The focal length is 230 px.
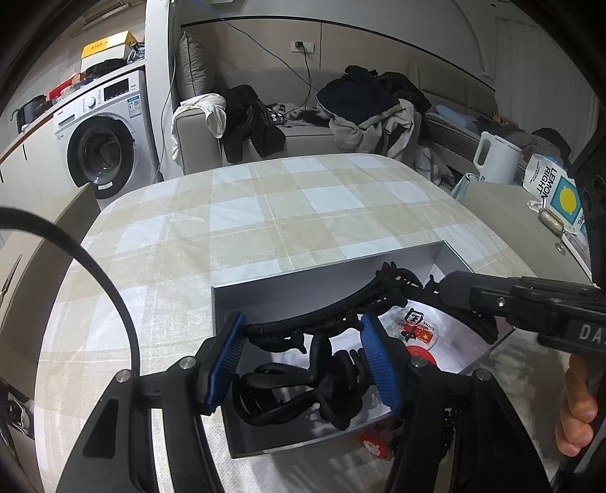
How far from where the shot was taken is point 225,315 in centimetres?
14.3

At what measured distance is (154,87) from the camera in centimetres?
74.2

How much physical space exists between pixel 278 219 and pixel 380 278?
200mm

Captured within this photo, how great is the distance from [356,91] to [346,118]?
0.669 ft

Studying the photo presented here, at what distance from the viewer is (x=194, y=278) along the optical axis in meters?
0.223

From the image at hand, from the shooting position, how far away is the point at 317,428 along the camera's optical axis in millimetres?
125

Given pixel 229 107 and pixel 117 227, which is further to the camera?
pixel 229 107

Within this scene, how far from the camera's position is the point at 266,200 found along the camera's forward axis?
337 mm

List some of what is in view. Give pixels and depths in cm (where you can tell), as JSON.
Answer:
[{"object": "red-printed badge", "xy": [419, 328], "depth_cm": 16.5}, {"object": "white-and-blue package", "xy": [553, 188]}, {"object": "open grey cardboard box", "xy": [322, 275], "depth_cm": 15.1}, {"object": "beige-and-white checked tablecloth", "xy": [265, 212], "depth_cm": 31.2}]

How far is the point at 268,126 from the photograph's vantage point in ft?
3.323

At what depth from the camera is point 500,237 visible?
0.297 metres

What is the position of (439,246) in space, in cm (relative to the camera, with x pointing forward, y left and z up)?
(17.1, -11.4, 1.1)

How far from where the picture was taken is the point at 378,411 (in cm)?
13.4

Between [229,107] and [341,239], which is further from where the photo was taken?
[229,107]

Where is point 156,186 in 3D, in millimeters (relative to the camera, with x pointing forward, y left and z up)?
(395, 302, 149)

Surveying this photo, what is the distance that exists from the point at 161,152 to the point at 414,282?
1339 millimetres

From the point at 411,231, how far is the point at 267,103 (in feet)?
4.678

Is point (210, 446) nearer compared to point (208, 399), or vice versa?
point (208, 399)
